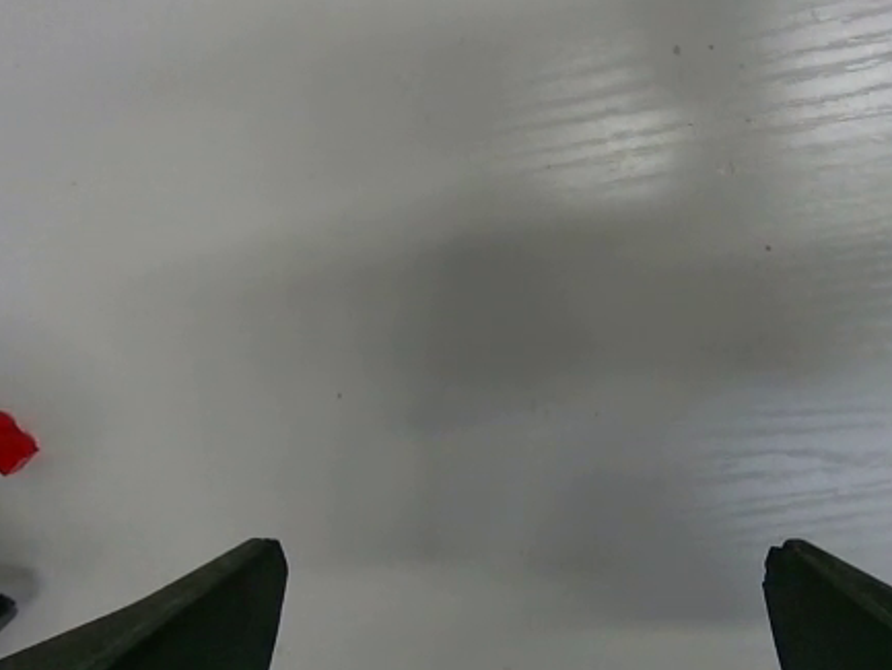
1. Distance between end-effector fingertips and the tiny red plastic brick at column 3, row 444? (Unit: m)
~0.175 m
